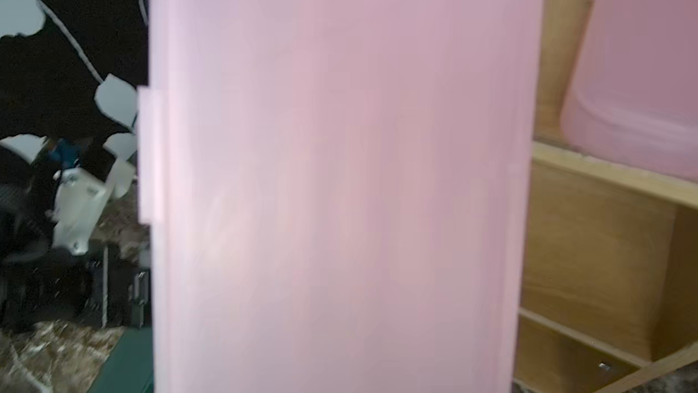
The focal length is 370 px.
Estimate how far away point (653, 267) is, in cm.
29.1
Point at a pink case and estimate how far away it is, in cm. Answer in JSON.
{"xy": [337, 108], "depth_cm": 6.1}
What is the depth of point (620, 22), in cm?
17.7
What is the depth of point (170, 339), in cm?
6.6
